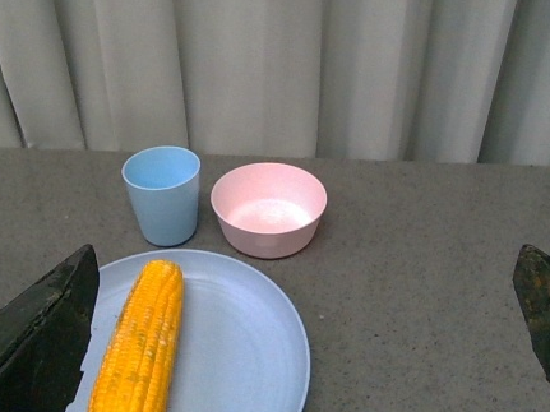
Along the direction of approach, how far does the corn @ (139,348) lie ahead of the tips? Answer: 16.3cm
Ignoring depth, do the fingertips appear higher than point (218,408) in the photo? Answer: Yes
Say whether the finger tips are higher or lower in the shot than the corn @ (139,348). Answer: Higher
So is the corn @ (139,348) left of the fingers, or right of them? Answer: Left
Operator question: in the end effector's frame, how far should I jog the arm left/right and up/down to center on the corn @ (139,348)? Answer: 9.1cm left, then 23.8cm down
